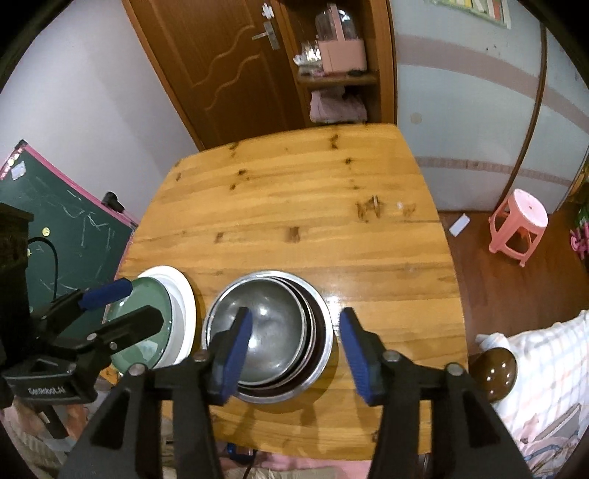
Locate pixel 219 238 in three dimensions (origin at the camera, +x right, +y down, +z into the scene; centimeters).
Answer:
(-13.6, -2.6, 38.6)

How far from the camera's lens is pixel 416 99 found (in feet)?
1.92

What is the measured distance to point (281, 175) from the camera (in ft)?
1.44

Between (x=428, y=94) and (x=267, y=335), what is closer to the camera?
(x=267, y=335)

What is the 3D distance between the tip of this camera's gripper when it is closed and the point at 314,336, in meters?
0.08

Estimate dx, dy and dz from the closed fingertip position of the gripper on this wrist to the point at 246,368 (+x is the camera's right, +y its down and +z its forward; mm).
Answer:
(-49, 75, 66)

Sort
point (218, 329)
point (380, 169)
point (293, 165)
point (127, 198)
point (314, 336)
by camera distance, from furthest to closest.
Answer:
point (127, 198) > point (293, 165) > point (380, 169) > point (218, 329) > point (314, 336)

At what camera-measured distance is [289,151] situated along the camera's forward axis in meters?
0.48

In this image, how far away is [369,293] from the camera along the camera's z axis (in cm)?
27.6

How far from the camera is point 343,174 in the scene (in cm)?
40.2

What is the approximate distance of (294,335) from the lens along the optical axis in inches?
7.82

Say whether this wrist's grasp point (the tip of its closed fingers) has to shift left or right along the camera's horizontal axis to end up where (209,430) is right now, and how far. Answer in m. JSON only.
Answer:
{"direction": "left", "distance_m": 0.026}

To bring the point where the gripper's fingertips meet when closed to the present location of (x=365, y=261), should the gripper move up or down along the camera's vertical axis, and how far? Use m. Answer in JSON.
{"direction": "up", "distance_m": 0.026}

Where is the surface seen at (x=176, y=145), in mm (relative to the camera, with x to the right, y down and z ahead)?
(-829, -754, 1277)

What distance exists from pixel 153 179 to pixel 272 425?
4.565 ft

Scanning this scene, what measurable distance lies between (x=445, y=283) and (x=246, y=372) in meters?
0.27

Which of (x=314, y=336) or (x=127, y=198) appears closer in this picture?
(x=314, y=336)

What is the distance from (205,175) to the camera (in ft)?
1.69

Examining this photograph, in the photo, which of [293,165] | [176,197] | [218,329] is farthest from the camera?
[176,197]

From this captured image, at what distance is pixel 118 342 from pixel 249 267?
252mm

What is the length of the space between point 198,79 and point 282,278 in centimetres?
153.1

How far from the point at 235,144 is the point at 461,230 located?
1.17 meters

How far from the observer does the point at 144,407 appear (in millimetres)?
50

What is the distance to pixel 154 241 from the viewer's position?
0.44 meters

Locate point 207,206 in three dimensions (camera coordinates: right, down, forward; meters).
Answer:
(-0.186, -0.099, 0.444)

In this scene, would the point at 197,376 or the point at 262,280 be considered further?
the point at 262,280

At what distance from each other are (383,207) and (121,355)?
18.87 inches
